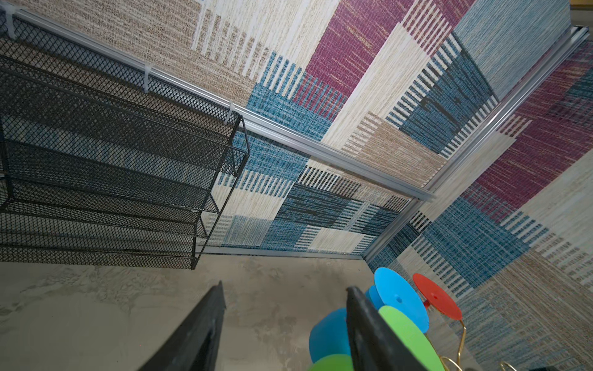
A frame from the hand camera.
closer to camera (the point at x=163, y=265 vs the point at x=434, y=195): The point at x=163, y=265
depth to the point at x=119, y=170: 40.1 centimeters
range to the point at x=405, y=190: 70.5 centimeters
farther from lens, the point at x=440, y=243 or the point at x=198, y=170: The point at x=440, y=243
depth reading for the point at x=220, y=115: 37.9 centimeters
Euclidean the point at x=198, y=170–the point at x=220, y=115: 13.5 centimeters
distance the point at x=434, y=195 to the point at x=405, y=190: 17.3 centimeters
